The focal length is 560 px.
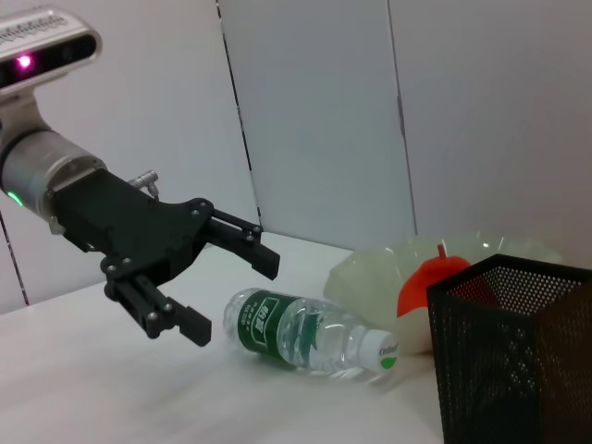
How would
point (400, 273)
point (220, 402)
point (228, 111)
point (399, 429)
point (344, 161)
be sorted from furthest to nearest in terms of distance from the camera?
point (228, 111) → point (344, 161) → point (400, 273) → point (220, 402) → point (399, 429)

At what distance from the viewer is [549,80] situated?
0.491 metres

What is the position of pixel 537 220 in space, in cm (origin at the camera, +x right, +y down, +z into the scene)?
(22.7, -0.3, 54.3)

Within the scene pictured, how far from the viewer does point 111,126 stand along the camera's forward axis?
86.2 centimetres

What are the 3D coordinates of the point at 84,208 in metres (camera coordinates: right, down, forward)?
(-0.149, -0.010, 0.386)

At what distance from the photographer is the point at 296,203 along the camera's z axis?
910 millimetres

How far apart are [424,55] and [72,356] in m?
0.501

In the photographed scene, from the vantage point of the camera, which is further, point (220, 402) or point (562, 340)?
point (220, 402)

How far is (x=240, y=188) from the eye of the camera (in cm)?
100.0

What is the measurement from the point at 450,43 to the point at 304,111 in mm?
286

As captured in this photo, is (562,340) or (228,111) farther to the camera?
(228,111)

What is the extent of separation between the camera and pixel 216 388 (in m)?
0.496

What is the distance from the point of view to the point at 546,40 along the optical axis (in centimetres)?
48.2

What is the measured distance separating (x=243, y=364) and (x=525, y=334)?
0.997 feet

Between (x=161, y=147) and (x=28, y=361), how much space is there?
0.402m

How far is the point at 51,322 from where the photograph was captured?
0.742 m

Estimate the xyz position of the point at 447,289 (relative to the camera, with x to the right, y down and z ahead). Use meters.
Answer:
(0.090, 0.041, 0.349)

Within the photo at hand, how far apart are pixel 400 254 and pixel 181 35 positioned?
52.7 centimetres

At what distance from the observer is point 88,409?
1.642 feet

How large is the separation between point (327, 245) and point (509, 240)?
0.342m

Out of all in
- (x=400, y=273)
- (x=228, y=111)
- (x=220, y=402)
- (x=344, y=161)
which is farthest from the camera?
(x=228, y=111)

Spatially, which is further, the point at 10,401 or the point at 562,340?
the point at 10,401

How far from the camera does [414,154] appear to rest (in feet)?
2.142
